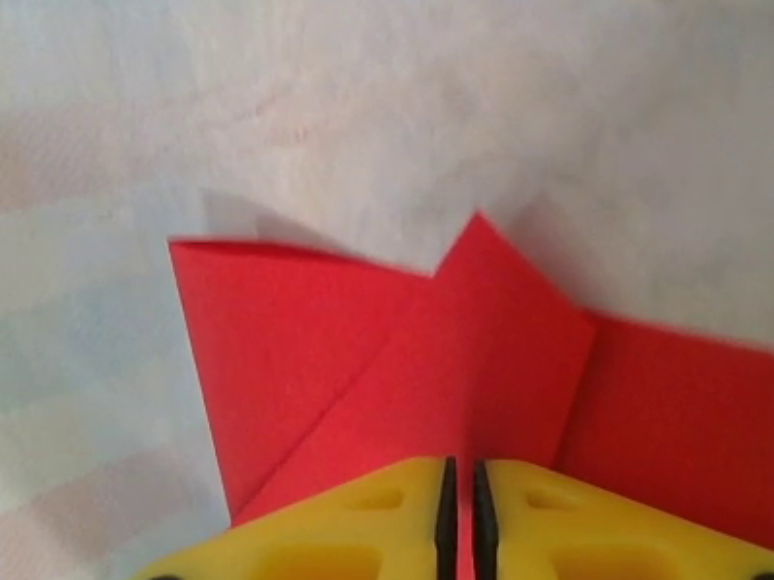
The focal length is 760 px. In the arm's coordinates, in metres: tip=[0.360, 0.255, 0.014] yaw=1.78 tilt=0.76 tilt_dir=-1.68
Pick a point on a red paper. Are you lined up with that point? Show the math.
Red paper: pixel (672, 429)
Spot straight below the gripper: (482, 485)
Error right in the image ≈ 0.026 m
Error up in the image ≈ 0.017 m
Image right, in the arm's axes = (cos(yaw), sin(yaw)) = (cos(1.78), sin(1.78)) = (-0.208, 0.978)
Image up, in the arm's axes = (-sin(yaw), cos(yaw)) = (-0.978, -0.208)
Move = error right × image right + error up × image up = 0.026 × (-0.208, 0.978) + 0.017 × (-0.978, -0.208) = (-0.022, 0.022) m
New position = tip + move = (0.360, 0.255) + (-0.022, 0.022) = (0.338, 0.277) m
Length of the move = √((-0.022)² + 0.022²) = 0.031 m
Lined up (within 0.02 m)? 0.031 ≥ 0.02, so no
